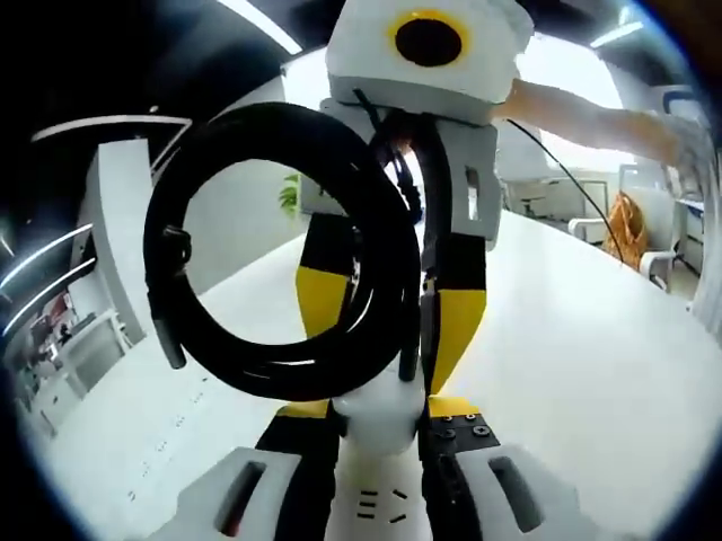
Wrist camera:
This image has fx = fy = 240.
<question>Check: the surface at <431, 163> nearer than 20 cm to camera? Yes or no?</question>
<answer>yes</answer>
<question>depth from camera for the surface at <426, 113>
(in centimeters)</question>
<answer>Somewhere near 9.0 cm.</answer>
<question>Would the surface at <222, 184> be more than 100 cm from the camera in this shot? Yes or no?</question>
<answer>yes</answer>
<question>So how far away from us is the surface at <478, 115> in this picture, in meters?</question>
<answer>The depth is 0.083 m.</answer>
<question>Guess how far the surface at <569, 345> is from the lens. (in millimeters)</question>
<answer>About 152 mm from the camera.</answer>
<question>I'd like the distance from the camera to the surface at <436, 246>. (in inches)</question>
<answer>I'd say 3.7 in.</answer>
